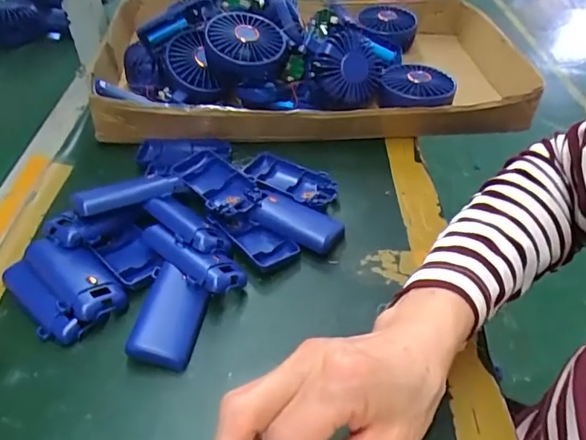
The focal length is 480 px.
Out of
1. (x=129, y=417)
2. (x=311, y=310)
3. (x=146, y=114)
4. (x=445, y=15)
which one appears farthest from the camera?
(x=445, y=15)

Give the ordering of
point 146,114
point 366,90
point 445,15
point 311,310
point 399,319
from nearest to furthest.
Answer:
1. point 399,319
2. point 311,310
3. point 146,114
4. point 366,90
5. point 445,15

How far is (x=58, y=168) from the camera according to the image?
1.643 feet

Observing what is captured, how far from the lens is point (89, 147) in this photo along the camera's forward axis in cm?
52.8

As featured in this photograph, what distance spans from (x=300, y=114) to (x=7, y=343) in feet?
1.099

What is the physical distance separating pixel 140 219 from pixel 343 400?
279mm

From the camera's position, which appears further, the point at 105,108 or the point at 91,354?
the point at 105,108

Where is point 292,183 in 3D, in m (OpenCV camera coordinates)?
(0.000, -0.037, 0.483)

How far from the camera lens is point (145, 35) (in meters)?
0.583

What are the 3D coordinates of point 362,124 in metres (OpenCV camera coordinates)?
(0.076, -0.105, 0.524)

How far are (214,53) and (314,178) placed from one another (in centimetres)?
18.1

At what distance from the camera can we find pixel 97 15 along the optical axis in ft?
2.088

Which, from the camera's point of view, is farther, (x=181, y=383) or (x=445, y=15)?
(x=445, y=15)

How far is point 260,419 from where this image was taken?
8.05 inches

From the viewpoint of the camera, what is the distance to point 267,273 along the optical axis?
0.391m

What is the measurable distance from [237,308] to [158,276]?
68 millimetres

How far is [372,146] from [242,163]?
15.6 centimetres

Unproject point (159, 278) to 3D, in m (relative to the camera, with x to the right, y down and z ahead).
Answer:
(-0.105, 0.046, 0.373)

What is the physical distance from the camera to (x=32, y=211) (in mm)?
458

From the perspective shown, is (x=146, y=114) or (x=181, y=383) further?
(x=146, y=114)

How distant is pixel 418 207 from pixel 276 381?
0.295 metres

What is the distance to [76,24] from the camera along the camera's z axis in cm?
63.9

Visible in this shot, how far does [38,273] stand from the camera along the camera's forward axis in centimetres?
37.1
